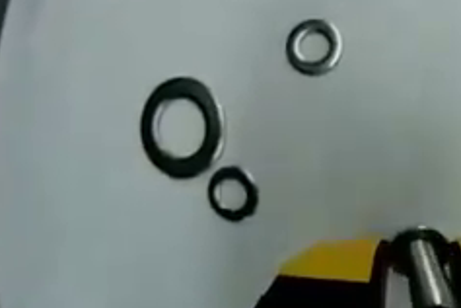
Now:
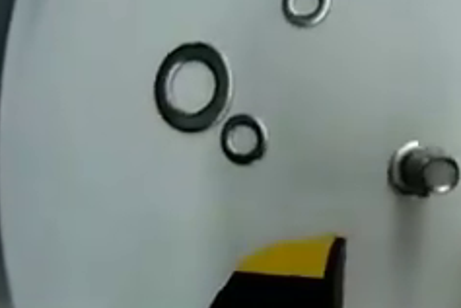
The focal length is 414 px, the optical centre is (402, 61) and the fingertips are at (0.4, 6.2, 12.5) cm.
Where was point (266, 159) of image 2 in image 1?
[257, 213]
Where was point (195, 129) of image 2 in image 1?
[183, 175]
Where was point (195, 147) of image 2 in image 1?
[182, 192]
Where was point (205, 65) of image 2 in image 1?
[195, 105]
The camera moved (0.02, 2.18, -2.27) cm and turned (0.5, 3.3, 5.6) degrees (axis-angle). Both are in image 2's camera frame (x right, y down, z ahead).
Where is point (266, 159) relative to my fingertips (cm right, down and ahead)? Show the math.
In image 1: (257, 213)
Lens distortion: too large to triangulate
Estimated depth ≈ 14.4 cm
Right of the camera ≈ -5.0 cm
Down from the camera ≈ 3.6 cm
Offset = (right, down, depth) - fingertips = (-5.0, 3.6, 14.4) - (0.4, 6.2, 12.5) = (-5.4, -2.6, 1.9) cm
Between the fingers? no
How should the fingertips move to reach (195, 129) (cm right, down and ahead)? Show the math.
In image 1: (183, 175)
Lens distortion: too large to triangulate
Estimated depth ≈ 14.3 cm
Right of the camera ≈ -7.9 cm
Down from the camera ≈ 2.6 cm
Offset = (right, down, depth) - fingertips = (-7.9, 2.6, 14.3) - (0.4, 6.2, 12.5) = (-8.3, -3.6, 1.8) cm
Between the fingers? no
